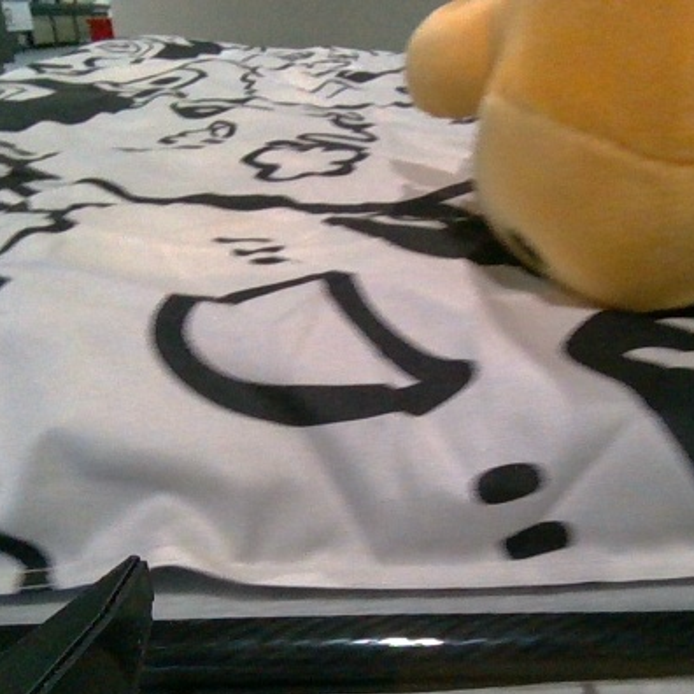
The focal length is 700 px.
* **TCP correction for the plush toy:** Right: 0.06m, up: 0.05m
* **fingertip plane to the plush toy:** 0.10m
